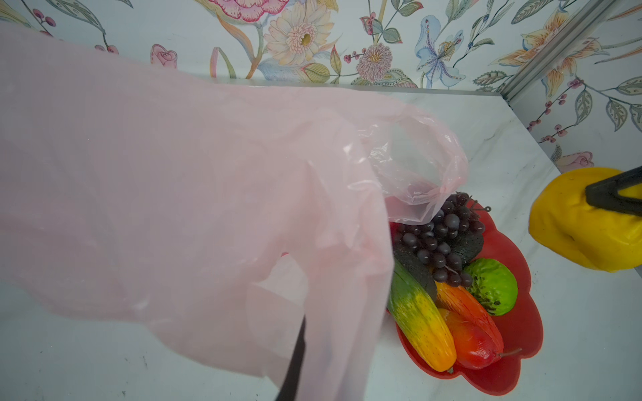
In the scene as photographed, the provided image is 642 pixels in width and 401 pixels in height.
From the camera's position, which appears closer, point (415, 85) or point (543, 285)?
point (543, 285)

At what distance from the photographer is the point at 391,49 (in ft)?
1.73

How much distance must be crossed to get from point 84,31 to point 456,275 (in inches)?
26.70

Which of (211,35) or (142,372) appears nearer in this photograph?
(142,372)

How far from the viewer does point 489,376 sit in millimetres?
257

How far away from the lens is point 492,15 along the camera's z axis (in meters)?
0.51

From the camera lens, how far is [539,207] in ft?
0.63

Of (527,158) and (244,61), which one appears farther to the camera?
(527,158)

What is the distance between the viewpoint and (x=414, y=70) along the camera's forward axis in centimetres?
58.3

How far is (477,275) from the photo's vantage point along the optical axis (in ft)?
0.97

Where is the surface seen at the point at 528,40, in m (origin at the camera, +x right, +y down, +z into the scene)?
(0.538, -0.370, 0.572)

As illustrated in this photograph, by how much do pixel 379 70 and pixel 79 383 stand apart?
0.69m

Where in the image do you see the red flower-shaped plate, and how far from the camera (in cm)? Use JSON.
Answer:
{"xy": [525, 324], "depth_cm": 29.4}

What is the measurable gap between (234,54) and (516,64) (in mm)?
747

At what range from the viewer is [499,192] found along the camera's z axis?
46.4cm

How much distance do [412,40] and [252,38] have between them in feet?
1.17

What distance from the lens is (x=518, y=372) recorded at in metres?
0.26

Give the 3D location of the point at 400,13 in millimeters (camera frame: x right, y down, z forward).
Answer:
(171, -354, 466)
